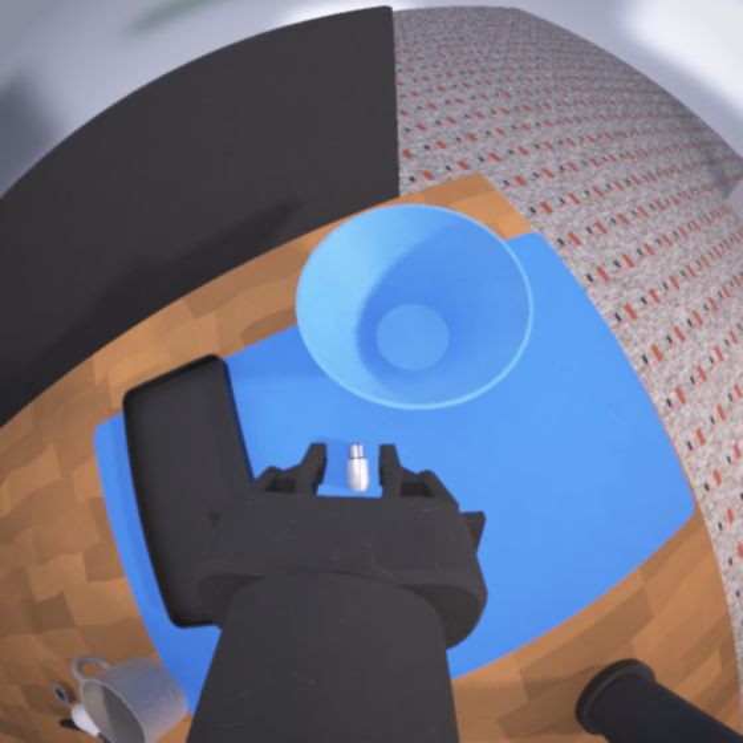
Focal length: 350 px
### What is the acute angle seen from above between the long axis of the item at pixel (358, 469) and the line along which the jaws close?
Approx. 85°.

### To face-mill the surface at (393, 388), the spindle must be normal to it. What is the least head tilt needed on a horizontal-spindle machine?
Approx. 33°.

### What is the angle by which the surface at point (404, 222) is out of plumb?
Approx. 32°.

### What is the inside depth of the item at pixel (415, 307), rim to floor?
Approx. 3.1 inches.

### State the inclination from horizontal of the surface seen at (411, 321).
Approx. 0°.

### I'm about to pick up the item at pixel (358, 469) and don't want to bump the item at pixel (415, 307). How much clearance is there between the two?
Approx. 2.3 inches.

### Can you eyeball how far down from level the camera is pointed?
Approx. 70°.

